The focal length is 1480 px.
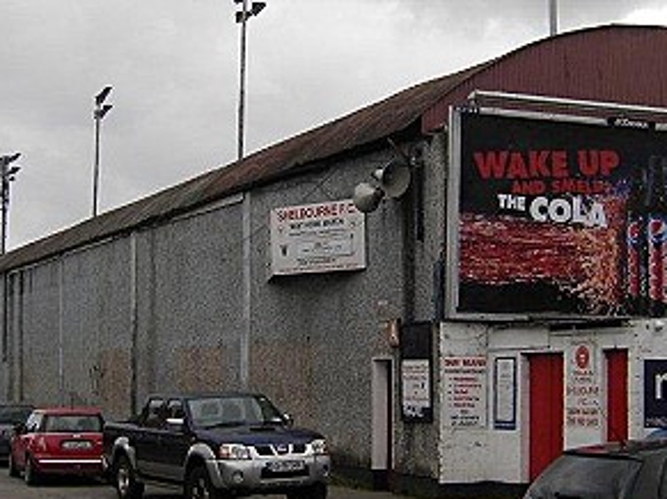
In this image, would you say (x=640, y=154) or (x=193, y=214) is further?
(x=193, y=214)

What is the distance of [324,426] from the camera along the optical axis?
27.9m

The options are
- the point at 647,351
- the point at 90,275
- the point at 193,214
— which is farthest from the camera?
the point at 90,275

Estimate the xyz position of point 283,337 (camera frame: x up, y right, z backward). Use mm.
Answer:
(-1804, -1028, -30328)

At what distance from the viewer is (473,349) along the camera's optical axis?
2368 centimetres

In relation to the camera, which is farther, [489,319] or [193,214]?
[193,214]

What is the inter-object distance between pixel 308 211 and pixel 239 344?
528 centimetres

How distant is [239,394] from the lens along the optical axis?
2253cm

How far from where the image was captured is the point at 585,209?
25028mm

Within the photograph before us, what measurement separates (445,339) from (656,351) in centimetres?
347

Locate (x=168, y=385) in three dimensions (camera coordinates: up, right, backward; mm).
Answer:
(-3505, -4240, -38268)

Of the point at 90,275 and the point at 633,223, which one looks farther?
the point at 90,275

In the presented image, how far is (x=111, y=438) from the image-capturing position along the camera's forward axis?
2474 cm

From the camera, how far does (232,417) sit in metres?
21.9

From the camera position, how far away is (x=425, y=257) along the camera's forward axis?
24.5m

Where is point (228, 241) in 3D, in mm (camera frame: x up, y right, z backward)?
(187, -2423, -34085)

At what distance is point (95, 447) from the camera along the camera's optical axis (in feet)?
91.1

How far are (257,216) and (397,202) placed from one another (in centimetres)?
742

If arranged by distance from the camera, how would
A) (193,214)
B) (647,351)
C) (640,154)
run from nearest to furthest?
(647,351) → (640,154) → (193,214)

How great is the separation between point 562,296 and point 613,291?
1082 mm

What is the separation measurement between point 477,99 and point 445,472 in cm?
617

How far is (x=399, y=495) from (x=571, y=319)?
4.06 meters

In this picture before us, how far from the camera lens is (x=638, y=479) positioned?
11.1 m
